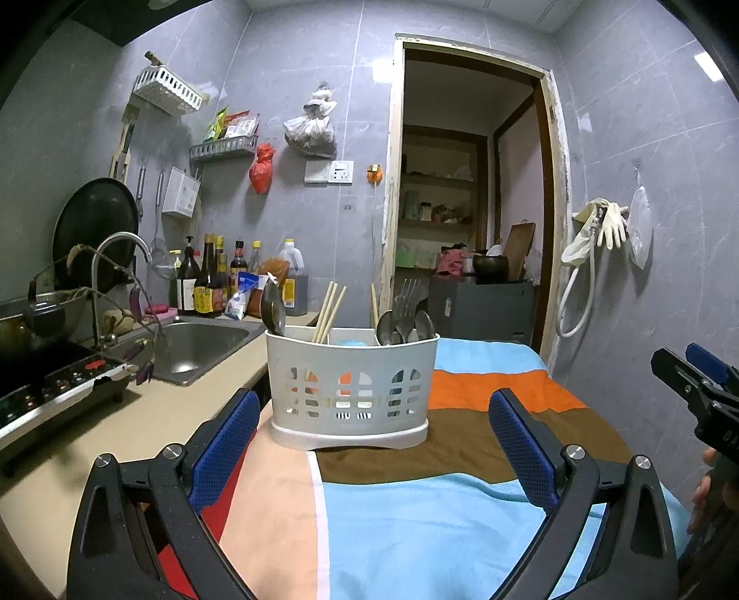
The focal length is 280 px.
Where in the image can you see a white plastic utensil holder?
[352,389]

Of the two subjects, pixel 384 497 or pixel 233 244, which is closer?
pixel 384 497

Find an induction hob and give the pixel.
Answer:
[51, 383]

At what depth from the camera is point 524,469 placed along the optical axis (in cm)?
7.2

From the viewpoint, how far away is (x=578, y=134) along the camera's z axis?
817mm

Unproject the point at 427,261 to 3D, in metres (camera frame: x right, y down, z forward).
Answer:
(0.446, -0.399, 2.216)

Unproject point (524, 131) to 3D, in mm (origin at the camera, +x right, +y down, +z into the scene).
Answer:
(1000, -1176, 1375)

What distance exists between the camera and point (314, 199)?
3.064ft

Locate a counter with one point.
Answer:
(153, 416)

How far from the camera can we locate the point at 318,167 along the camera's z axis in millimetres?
904

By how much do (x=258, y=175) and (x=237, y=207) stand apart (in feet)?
0.554

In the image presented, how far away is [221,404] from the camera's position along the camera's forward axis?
34.5 centimetres

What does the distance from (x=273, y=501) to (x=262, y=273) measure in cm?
81.0

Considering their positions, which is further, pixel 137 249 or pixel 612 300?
pixel 612 300

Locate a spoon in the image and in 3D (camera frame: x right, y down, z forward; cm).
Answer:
(273, 310), at (-10.5, -0.1, 29.2)

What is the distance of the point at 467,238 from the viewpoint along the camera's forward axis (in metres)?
2.230

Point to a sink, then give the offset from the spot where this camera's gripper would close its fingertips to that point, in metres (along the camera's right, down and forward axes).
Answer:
(199, 346), offset (-0.520, 0.071, 0.612)

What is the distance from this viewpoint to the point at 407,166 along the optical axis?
212.3cm

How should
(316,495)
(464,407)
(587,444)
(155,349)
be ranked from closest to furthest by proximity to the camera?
(316,495), (587,444), (464,407), (155,349)

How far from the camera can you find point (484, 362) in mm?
565

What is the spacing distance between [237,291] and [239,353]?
0.378m

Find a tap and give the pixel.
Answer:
(95, 288)

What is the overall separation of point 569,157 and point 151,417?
1503 mm
